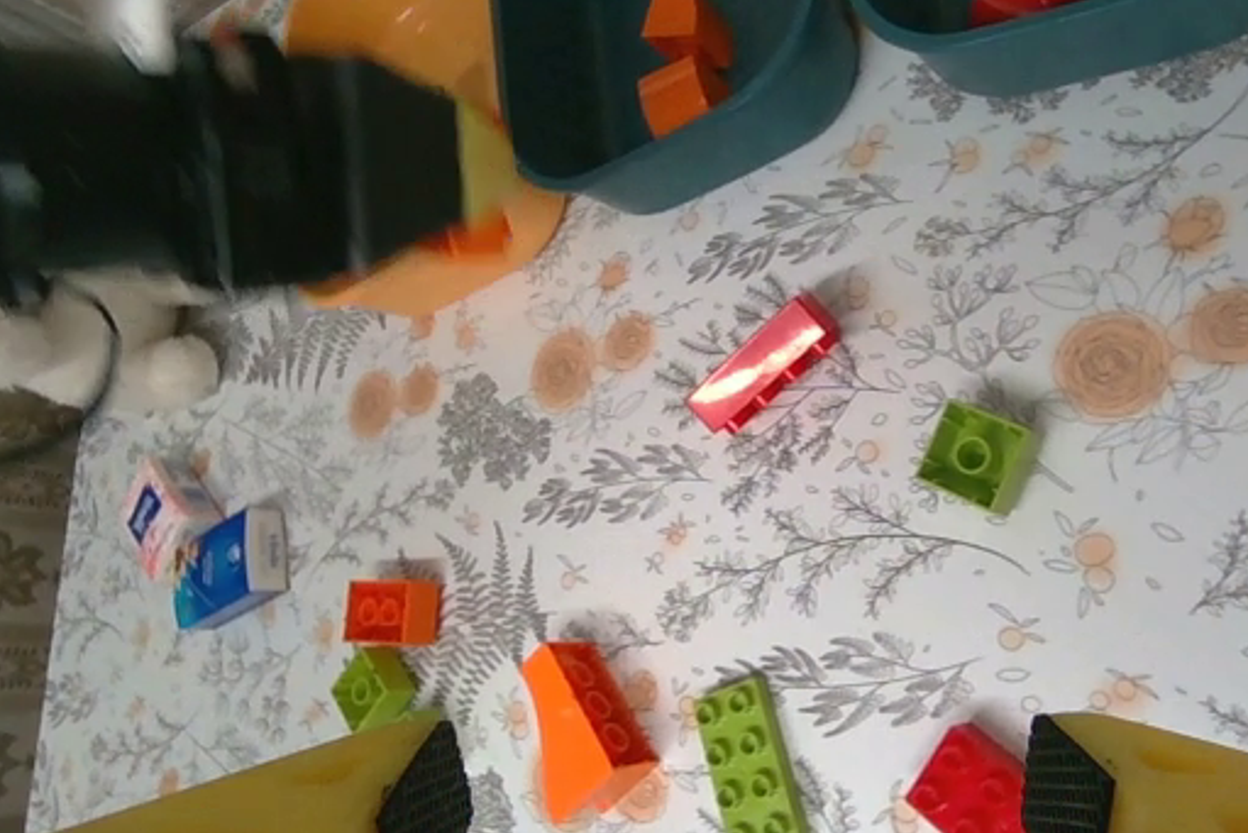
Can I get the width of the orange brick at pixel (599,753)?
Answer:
Somewhere near 3.8 centimetres.
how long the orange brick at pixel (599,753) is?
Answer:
It's about 7.2 centimetres long.
